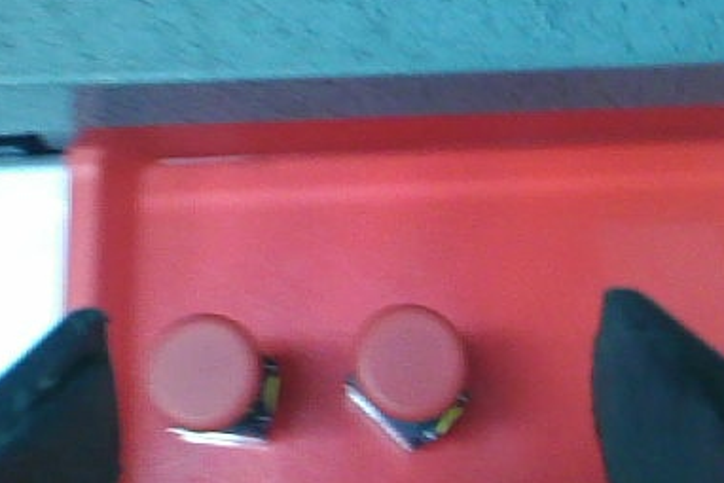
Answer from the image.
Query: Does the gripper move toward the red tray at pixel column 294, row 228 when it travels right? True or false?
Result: false
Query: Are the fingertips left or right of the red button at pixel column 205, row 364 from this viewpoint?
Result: right
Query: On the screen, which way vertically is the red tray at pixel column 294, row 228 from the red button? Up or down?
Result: up
